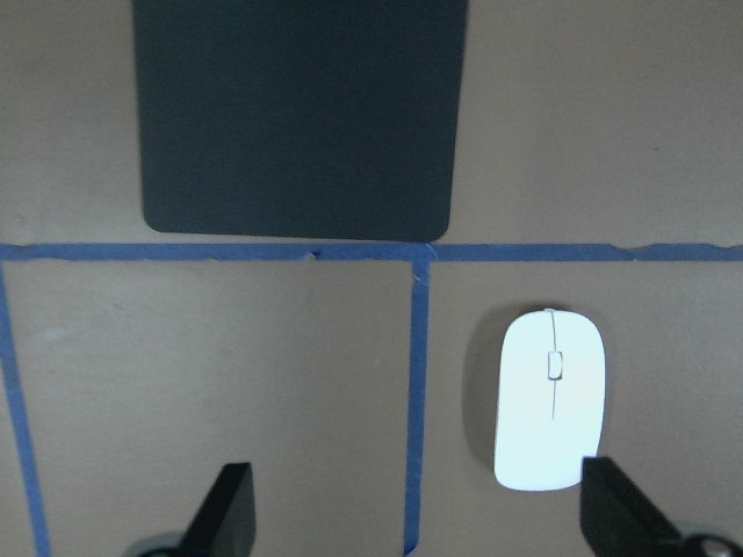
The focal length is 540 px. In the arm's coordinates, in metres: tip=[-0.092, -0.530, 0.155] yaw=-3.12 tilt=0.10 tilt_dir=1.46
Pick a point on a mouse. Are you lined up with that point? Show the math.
Mouse: at (553, 400)
Where the gripper would land: (398, 325)
Gap right in the image ~ 0.083 m
Gap up in the image ~ -0.041 m
Image right, in the arm's axes = (cos(yaw), sin(yaw)) = (cos(-3.12), sin(-3.12)) = (-1.000, -0.022)
Image up, in the arm's axes = (-sin(yaw), cos(yaw)) = (0.022, -1.000)
Move = gap right * image right + gap up * image up = 0.083 * (-1.000, -0.022) + (-0.041) * (0.022, -1.000) = (-0.084, 0.039) m
Goal = tip + move = (-0.092, -0.530) + (-0.084, 0.039) = (-0.176, -0.491) m
Length of the move = sqrt((-0.084)**2 + 0.039**2) = 0.093 m
Lined up (within 0.02 m)? 0.093 >= 0.02, so no
